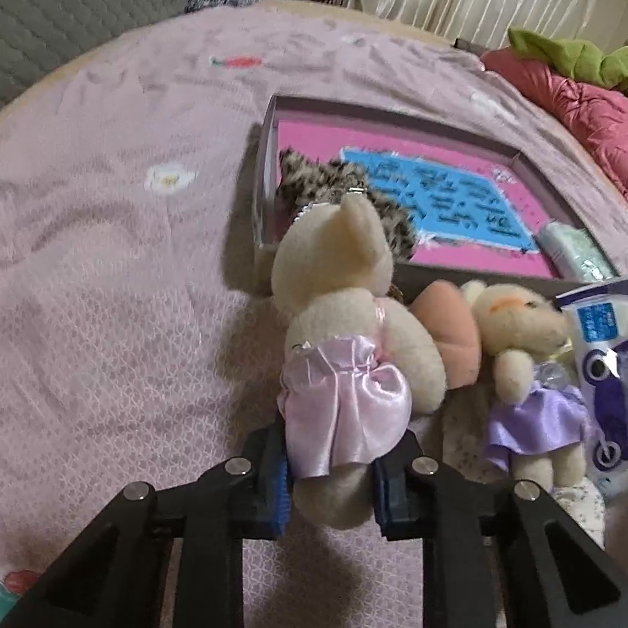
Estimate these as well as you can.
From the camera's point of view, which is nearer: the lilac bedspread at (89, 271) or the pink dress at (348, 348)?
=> Closer: the pink dress
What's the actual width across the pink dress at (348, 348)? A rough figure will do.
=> Around 35mm across.
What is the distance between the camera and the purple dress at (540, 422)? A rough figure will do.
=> 109mm from the camera.
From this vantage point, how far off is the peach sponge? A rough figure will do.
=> It's about 127mm away.
